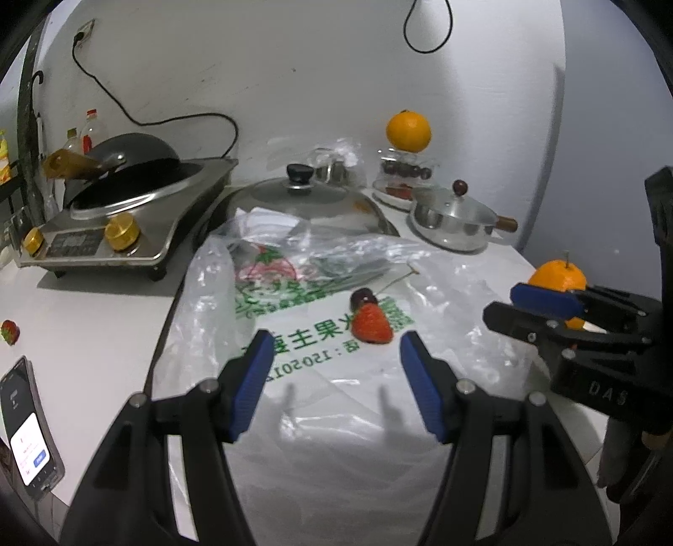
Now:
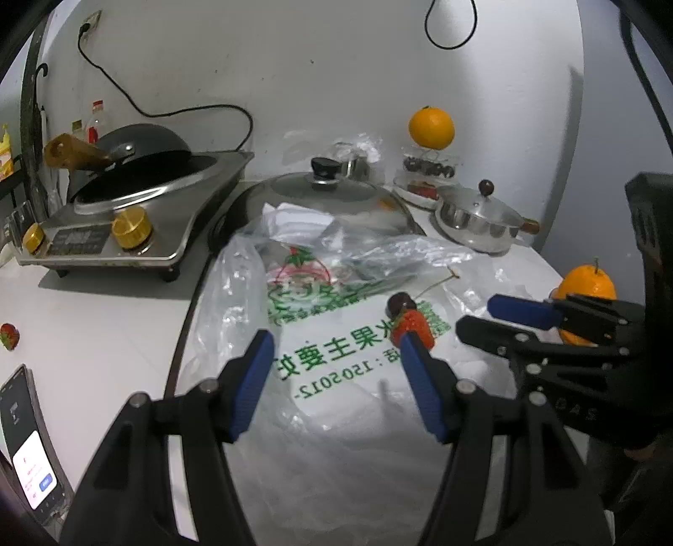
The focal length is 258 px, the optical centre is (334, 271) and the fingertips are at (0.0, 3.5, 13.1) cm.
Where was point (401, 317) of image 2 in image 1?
[358, 310]
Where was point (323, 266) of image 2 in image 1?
[290, 263]
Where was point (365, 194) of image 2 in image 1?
[338, 197]
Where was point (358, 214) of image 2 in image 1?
[333, 217]
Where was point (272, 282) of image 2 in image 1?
[245, 279]
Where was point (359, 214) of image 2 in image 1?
[334, 217]
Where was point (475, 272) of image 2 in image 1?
[436, 268]
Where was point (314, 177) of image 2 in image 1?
[289, 182]
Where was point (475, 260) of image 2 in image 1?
[434, 257]
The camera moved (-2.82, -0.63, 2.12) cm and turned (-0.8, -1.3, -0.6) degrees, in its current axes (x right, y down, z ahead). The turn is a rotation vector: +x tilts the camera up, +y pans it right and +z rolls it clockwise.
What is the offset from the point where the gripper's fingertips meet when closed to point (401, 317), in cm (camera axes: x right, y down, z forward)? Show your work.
In image 1: (358, 310)
Lens distortion: small
Without the rotation = (358, 310) rotated by (0.8, 1.3, 0.6) degrees = (363, 307)
Parallax in x = 363 − 401 = -38 px
Pixels from centre = 363 − 334 = 29 px
Depth = (focal length × move right − pixels from centre × move ahead) / parallax = (258 × (-2.82) − 29 × 2.12) / (-38) = (-727.56 − 61.48) / (-38) = -789.04 / (-38) = 20.8 cm
Right of the camera ≈ 5.6 cm
Down from the camera ≈ 3.9 cm
Offset = (right, down, depth) − fingertips = (5.6, 3.9, 20.8) − (0.0, 3.5, 13.1) = (5.6, 0.4, 7.7) cm
If I closed now, would that point be between the fingertips? no
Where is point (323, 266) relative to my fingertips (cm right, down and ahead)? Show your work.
In image 1: (290, 263)
Lens distortion: small
Without the rotation = (290, 263) rotated by (0.8, 1.3, 0.6) degrees = (296, 259)
Parallax in x = 296 − 323 = -27 px
Pixels from centre = 296 − 334 = -38 px
Depth = (focal length × move right − pixels from centre × move ahead) / parallax = (258 × (-2.82) − (-38) × 2.12) / (-27) = (-727.56 − (-80.56)) / (-27) = -647 / (-27) = 24.0 cm
Right of the camera = (x − centre x) × depth / focal length = (323 − 334) × 24.0 / 258 = -1.0 cm
Down from the camera = (y − centre y) × depth / focal length = (266 − 271) × 24.0 / 258 = -0.5 cm
Offset = (right, down, depth) − fingertips = (-1.0, -0.5, 24.0) − (0.0, 3.5, 13.1) = (-1.0, -4.0, 10.9) cm
If I closed now, would that point be between the fingertips? no
